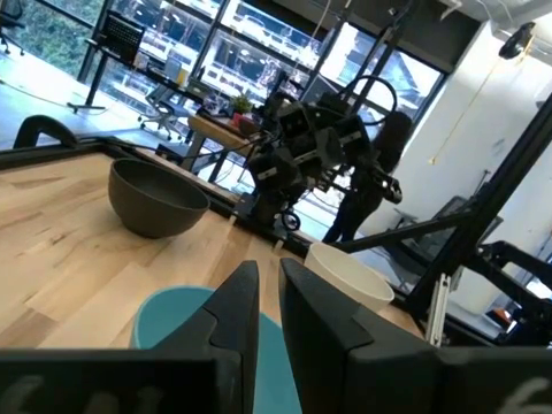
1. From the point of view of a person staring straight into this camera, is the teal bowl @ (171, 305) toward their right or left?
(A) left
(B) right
B
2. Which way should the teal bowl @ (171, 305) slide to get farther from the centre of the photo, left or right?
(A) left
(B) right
A
